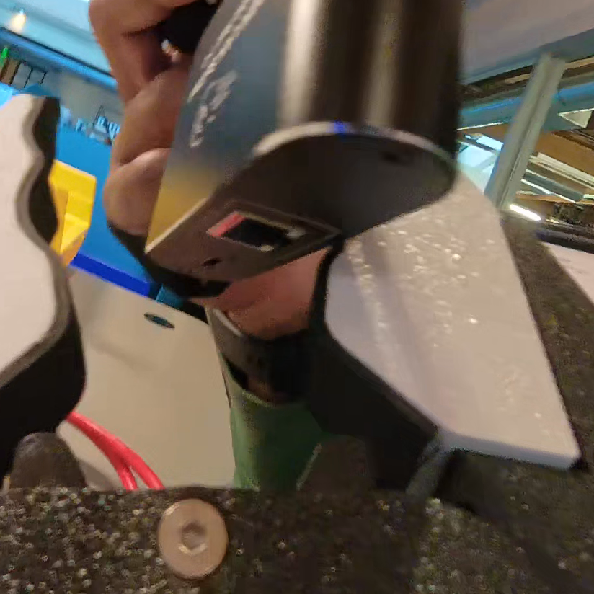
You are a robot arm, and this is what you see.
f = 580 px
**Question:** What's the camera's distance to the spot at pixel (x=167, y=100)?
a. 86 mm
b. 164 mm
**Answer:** b. 164 mm

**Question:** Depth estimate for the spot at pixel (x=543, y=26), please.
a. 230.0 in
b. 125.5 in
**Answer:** b. 125.5 in

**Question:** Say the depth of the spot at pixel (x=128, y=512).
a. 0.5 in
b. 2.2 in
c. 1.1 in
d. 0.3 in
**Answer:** b. 2.2 in

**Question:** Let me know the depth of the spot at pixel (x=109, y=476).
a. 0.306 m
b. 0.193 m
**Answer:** a. 0.306 m

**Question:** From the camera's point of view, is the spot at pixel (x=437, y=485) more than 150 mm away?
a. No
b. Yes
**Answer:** a. No

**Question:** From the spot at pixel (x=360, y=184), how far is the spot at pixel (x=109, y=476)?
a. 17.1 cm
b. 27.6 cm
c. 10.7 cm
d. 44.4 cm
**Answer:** b. 27.6 cm

